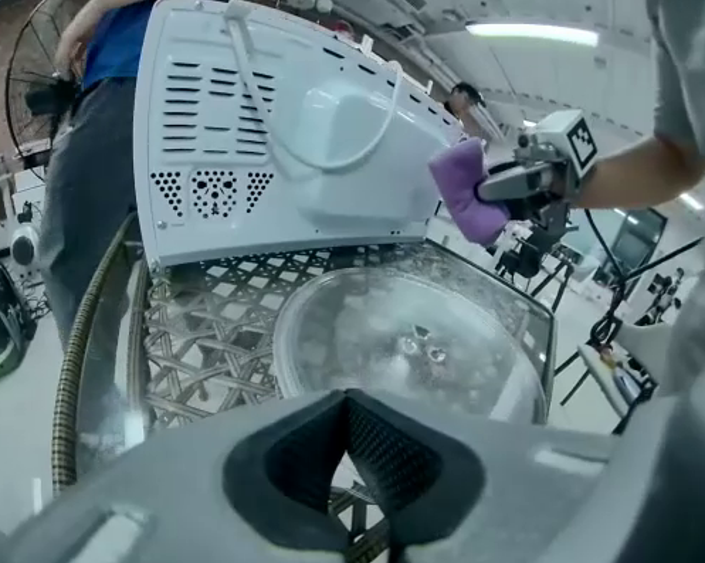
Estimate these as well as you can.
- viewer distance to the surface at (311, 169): 19.8 centimetres
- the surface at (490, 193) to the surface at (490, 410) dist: 22.6 centimetres
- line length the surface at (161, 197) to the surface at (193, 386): 16.0 centimetres
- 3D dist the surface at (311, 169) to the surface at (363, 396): 20.2 centimetres
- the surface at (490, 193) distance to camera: 21.5 centimetres
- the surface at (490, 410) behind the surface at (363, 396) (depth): 5.1 centimetres
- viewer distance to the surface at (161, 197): 14.1 centimetres
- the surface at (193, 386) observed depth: 11.8 centimetres
